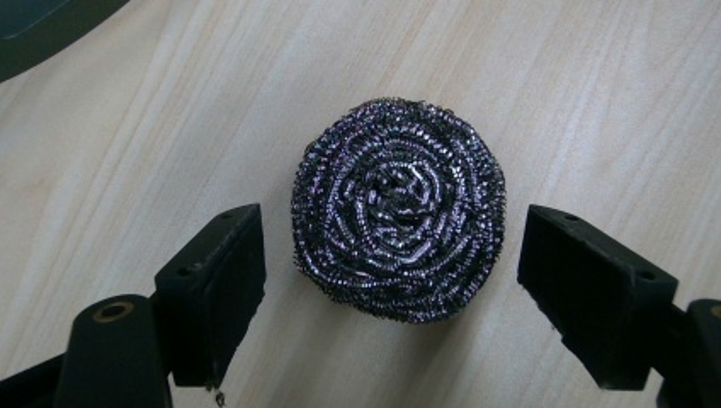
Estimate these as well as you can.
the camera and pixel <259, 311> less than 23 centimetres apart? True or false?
true
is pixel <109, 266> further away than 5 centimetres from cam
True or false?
true
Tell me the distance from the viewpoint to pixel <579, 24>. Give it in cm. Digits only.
13.2
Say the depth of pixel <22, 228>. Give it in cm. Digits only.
12.8
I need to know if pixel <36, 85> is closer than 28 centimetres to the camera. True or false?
true
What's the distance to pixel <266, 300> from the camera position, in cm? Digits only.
12.6
